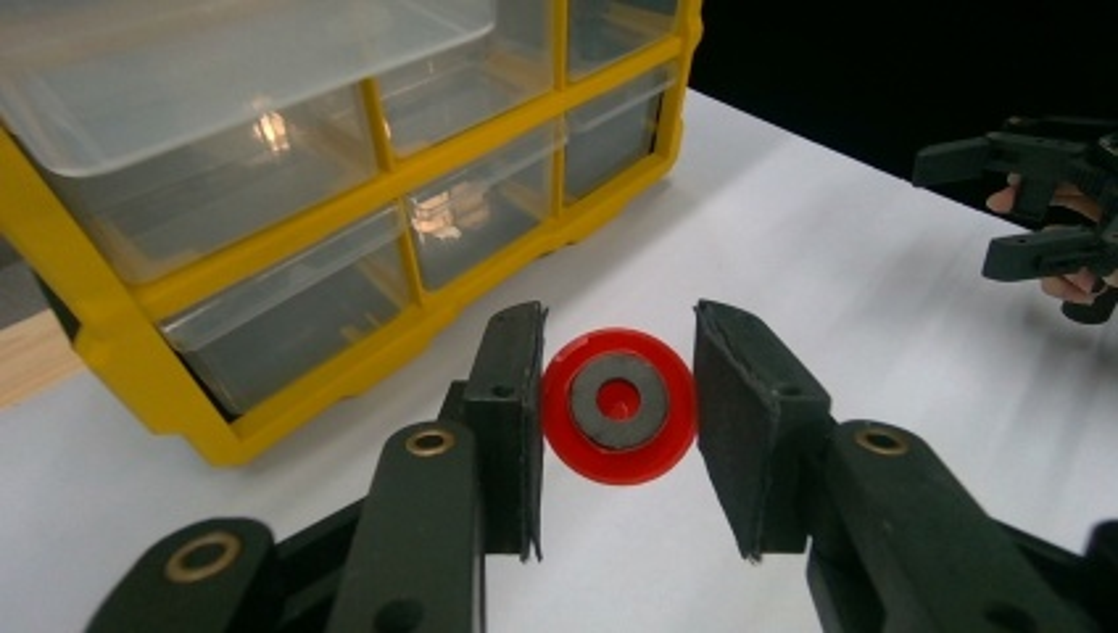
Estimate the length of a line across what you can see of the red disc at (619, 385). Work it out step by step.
True span ≈ 2.4 cm
Edges: (619, 328), (619, 483)
Span in the image = 483 − 328 = 155 px
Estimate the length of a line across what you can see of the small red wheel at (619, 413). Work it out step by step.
True span ≈ 2.4 cm
Edges: (619, 328), (619, 483)
Span in the image = 483 − 328 = 155 px
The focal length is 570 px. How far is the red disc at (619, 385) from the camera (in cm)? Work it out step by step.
Depth = focal length × true span / span in the image = 570 × 2.4 / 155 = 8.8 cm
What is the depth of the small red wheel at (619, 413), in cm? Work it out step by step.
Depth = focal length × true span / span in the image = 570 × 2.4 / 155 = 8.8 cm
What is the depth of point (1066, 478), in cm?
31.0
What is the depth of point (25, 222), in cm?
17.4
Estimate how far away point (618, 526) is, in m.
0.286
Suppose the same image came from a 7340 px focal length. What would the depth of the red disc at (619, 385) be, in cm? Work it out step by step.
Depth = focal length × true span / span in the image = 7340 × 2.4 / 155 = 113.7 cm
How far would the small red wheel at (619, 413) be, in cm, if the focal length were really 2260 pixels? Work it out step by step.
Depth = focal length × true span / span in the image = 2260 × 2.4 / 155 = 35.0 cm
